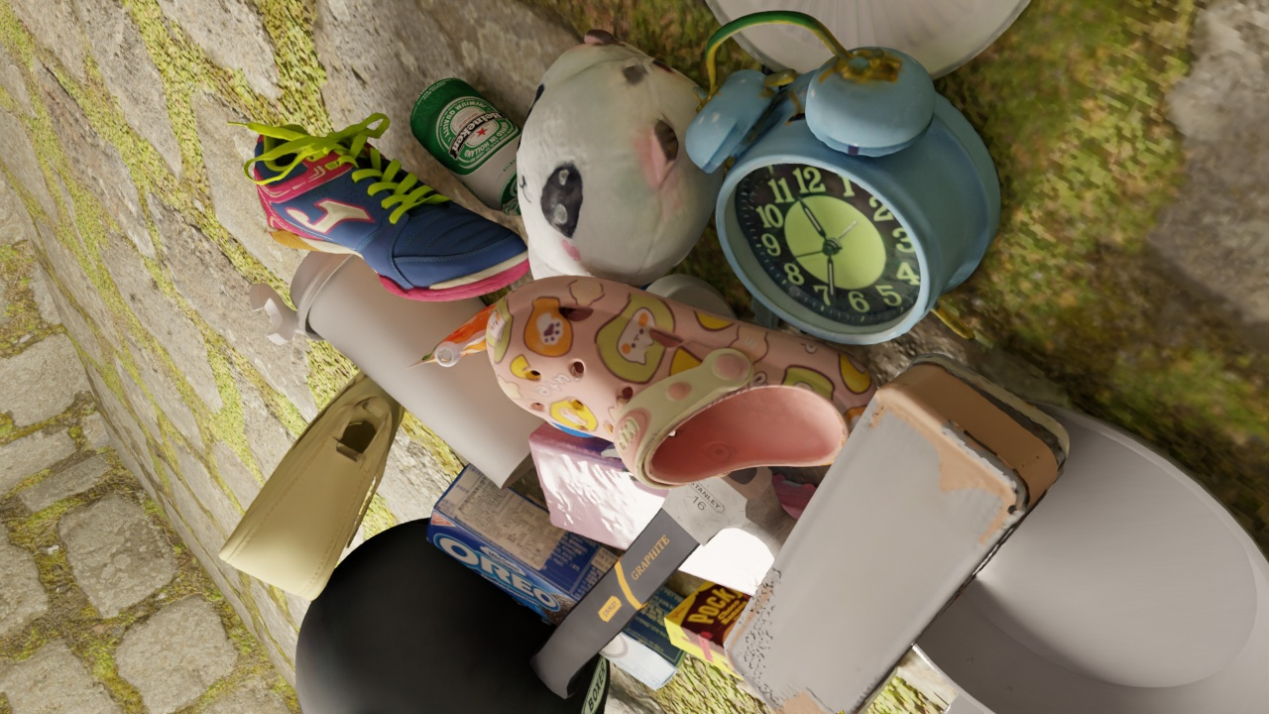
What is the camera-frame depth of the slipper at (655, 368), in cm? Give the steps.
Edges: (485, 338), (845, 444)
Real size across the line of sight ~ 18.1 cm
Apparent size = sqrt((845 - 485)**2 + (444 - 338)**2) = 375 px
Focal length ~ 910 px
Distance from the camera = focal length * real size / apparent size = 910 * 18.1 / 375 = 43.9 cm
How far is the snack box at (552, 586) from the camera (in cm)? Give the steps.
Edges: (442, 494), (684, 654)
Real size across the line of sight ~ 23.0 cm
Apparent size = sqrt((684 - 442)**2 + (654 - 494)**2) = 290 px
Distance from the camera = focal length * real size / apparent size = 910 * 23.0 / 290 = 72.2 cm
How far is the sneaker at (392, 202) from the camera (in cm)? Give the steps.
Edges: (233, 123), (526, 251)
Real size across the line of sight ~ 20.3 cm
Apparent size = sqrt((526 - 233)**2 + (251 - 123)**2) = 320 px
Distance from the camera = focal length * real size / apparent size = 910 * 20.3 / 320 = 57.7 cm
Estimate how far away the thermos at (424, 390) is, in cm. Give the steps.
Edges: (297, 269), (531, 461)
Real size across the line of sight ~ 23.8 cm
Apparent size = sqrt((531 - 297)**2 + (461 - 269)**2) = 303 px
Distance from the camera = focal length * real size / apparent size = 910 * 23.8 / 303 = 71.5 cm
